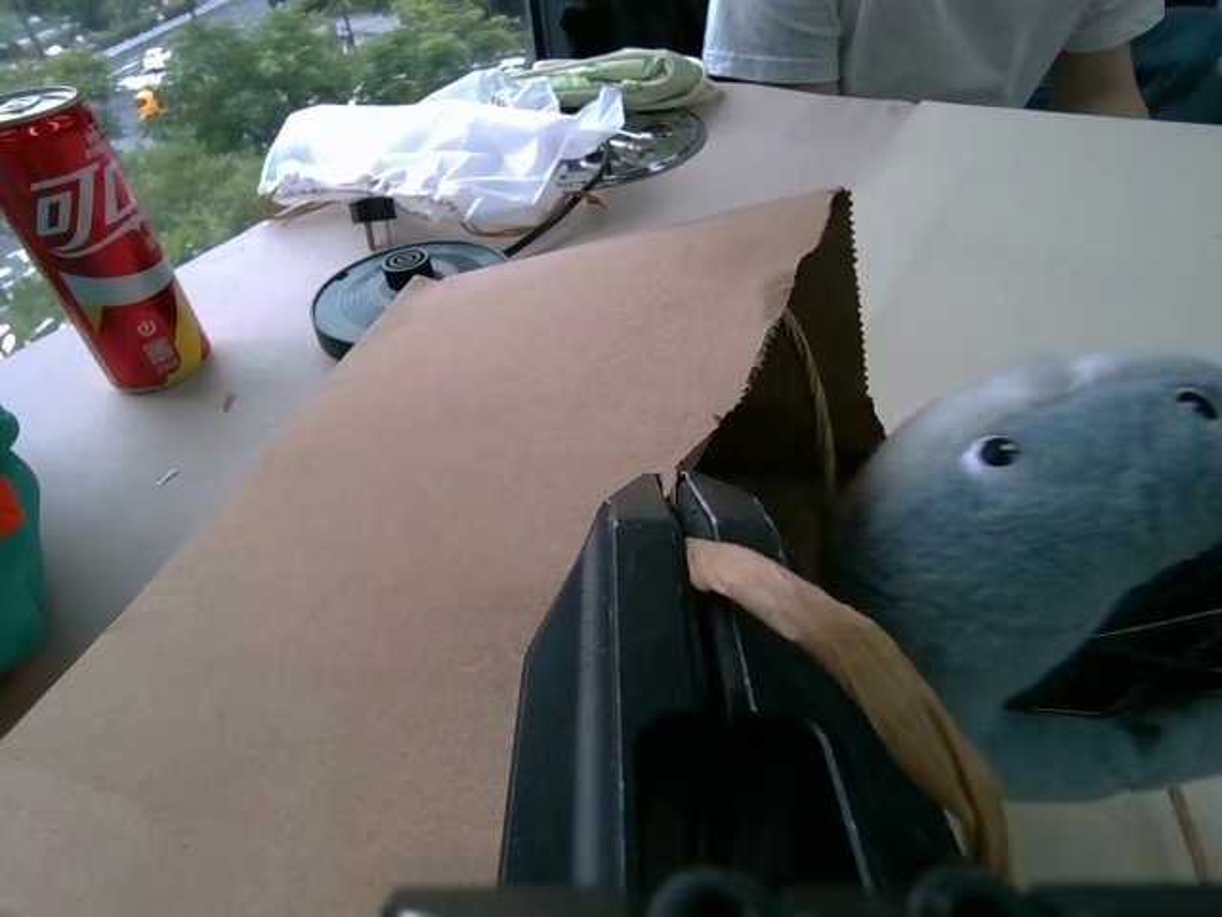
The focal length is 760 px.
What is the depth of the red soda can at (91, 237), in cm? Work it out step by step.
Physical size: about 5.4 cm
Opposite edges: (37, 267), (141, 211)
Size in the image = sqrt((141 - 37)^2 + (267 - 211)^2) = 118 px
Distance from the camera = focal length * physical size / size in the image = 760 * 5.4 / 118 = 34.8 cm
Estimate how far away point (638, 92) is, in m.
0.634
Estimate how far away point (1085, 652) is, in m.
0.114
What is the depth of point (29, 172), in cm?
33.4
